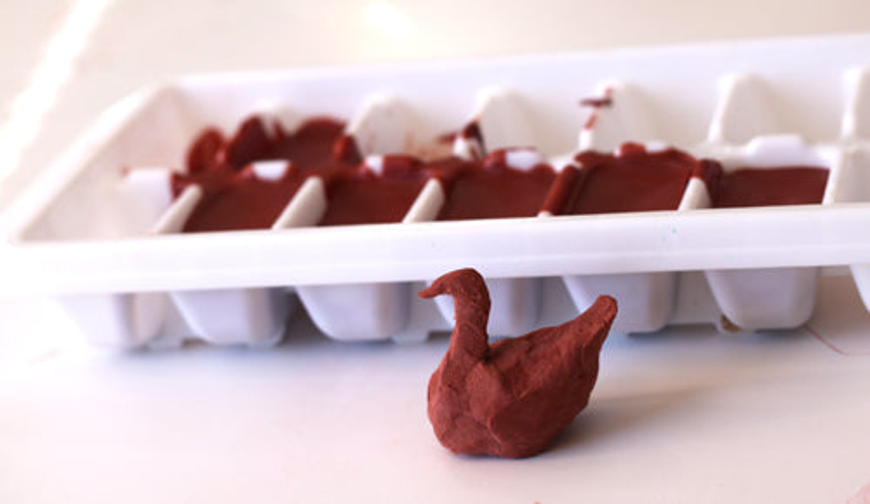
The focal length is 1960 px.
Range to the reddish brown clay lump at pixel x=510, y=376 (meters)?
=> 0.464
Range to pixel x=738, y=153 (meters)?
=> 0.544
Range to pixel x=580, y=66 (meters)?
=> 0.621
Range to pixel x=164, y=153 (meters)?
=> 0.638
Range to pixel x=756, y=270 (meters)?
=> 0.494
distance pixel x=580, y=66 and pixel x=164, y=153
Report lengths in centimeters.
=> 13.8
